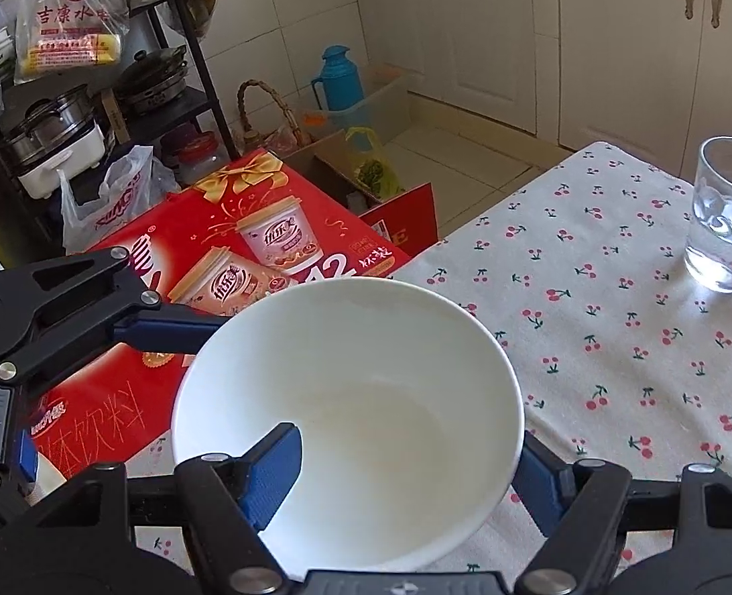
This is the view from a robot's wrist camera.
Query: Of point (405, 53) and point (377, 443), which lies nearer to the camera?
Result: point (377, 443)
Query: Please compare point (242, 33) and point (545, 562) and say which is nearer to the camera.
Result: point (545, 562)
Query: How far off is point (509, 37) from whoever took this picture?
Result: 1.20 m
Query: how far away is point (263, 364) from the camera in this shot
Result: 0.16 m
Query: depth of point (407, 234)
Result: 0.85 m
